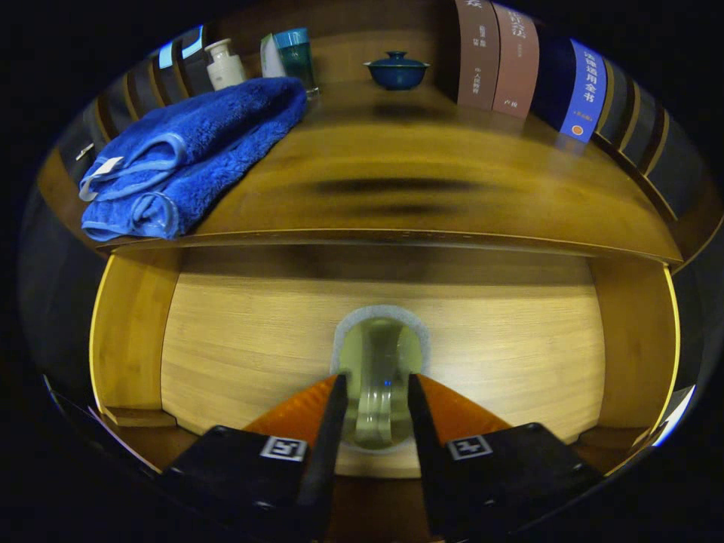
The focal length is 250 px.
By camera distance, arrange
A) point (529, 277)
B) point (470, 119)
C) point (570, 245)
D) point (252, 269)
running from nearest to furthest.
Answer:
point (570, 245) < point (470, 119) < point (529, 277) < point (252, 269)

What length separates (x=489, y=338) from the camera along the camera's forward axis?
17.1 cm

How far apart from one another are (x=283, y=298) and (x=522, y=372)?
0.22m

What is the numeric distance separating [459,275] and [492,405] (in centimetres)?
12.9

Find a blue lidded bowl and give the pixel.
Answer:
(397, 69)

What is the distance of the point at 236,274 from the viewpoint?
22.8 centimetres

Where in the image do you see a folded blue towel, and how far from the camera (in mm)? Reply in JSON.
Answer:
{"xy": [191, 151], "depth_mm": 89}

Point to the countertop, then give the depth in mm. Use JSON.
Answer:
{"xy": [432, 204], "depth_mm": 112}

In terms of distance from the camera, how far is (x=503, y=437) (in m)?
0.05

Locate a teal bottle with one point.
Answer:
[295, 54]

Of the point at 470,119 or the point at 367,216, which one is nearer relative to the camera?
the point at 367,216

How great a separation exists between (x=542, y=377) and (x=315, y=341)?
0.642 ft

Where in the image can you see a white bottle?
(225, 64)

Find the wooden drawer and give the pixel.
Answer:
(131, 332)

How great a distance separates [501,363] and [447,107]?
0.27 meters

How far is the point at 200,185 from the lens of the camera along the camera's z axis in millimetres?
106

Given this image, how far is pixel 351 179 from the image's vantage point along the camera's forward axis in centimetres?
12.6

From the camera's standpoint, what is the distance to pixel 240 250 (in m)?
0.24

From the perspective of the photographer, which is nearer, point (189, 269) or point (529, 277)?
point (529, 277)

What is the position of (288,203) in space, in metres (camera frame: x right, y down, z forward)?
(-0.039, -0.041, 0.121)

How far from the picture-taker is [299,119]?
0.18 m

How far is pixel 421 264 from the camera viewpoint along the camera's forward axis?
208 millimetres

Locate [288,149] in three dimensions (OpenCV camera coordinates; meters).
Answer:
(-0.054, -0.101, 0.152)
